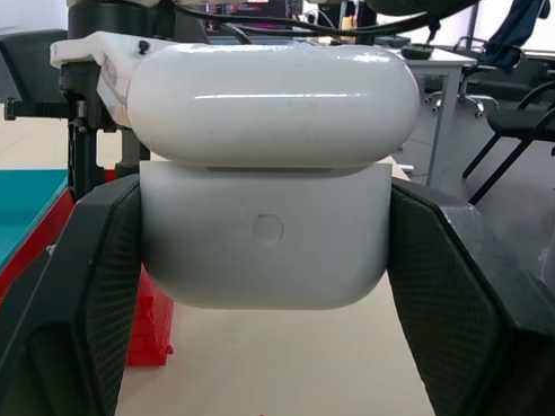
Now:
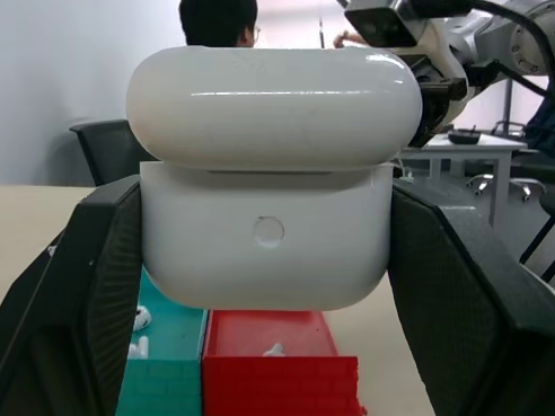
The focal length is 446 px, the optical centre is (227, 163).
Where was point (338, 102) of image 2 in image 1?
moved
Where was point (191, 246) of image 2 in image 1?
moved
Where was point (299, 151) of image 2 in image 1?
moved
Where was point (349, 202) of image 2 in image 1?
moved
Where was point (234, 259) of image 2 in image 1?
moved
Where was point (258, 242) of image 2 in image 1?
moved
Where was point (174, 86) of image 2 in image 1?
moved
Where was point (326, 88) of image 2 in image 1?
moved
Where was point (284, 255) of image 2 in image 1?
moved
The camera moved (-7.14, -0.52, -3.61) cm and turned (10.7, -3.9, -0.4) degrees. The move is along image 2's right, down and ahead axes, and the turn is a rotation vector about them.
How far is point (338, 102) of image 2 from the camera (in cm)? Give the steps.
Same point in image 1: it moved, so can't triangulate
Depth by eye ≈ 7.5 cm
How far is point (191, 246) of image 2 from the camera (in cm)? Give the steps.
Same point in image 1: it moved, so can't triangulate
Depth by eye ≈ 8.8 cm
